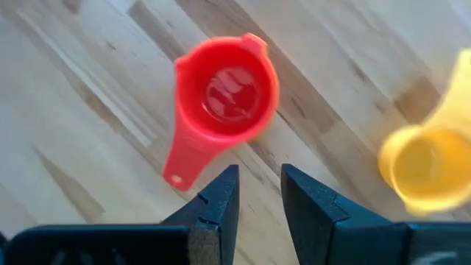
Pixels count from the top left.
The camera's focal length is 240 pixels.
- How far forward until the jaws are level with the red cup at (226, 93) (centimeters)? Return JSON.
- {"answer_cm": 13.8}
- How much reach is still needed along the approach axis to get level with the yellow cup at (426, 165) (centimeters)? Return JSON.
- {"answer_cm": 11.1}
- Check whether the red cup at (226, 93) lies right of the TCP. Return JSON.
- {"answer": false}
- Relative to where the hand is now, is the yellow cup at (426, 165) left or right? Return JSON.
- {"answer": "right"}
